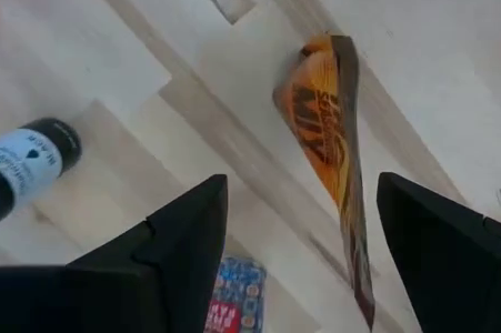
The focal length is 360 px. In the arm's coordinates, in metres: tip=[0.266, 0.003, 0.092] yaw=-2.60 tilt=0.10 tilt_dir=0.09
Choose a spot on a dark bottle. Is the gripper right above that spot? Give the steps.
Dark bottle: at (0, 173)
Where the gripper would land: (311, 140)
Offset right in the image ≈ -0.138 m
Offset up in the image ≈ -0.018 m
Image right, in the arm's axes = (cos(yaw), sin(yaw)) = (cos(-2.60), sin(-2.60)) = (-0.857, -0.516)
Image up, in the arm's axes = (-sin(yaw), cos(yaw)) = (0.516, -0.857)
Move = offset right × image right + offset up × image up = -0.138 × (-0.857, -0.516) + (-0.018) × (0.516, -0.857) = (0.109, 0.087) m
Goal = tip + move = (0.266, 0.003) + (0.109, 0.087) = (0.375, 0.090) m
Length of the move = √(0.109² + 0.087²) = 0.139 m
Lined up (within 0.02 m)? 0.139 ≥ 0.02, so no
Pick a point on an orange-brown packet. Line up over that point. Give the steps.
Orange-brown packet: at (326, 133)
Where the gripper would land: (311, 140)
Offset right in the image ≈ 0.005 m
Offset up in the image ≈ 0.005 m
Image right, in the arm's axes = (cos(yaw), sin(yaw)) = (cos(-2.60), sin(-2.60)) = (-0.857, -0.516)
Image up, in the arm's axes = (-sin(yaw), cos(yaw)) = (0.516, -0.857)
Move = offset right × image right + offset up × image up = 0.005 × (-0.857, -0.516) + 0.005 × (0.516, -0.857) = (-0.002, -0.007) m
Goal = tip + move = (0.266, 0.003) + (-0.002, -0.007) = (0.264, -0.004) m
Length of the move = √((-0.002)² + (-0.007)²) = 0.007 m
Lined up to begin with (within 0.02 m)? 0.007 < 0.02, so yes
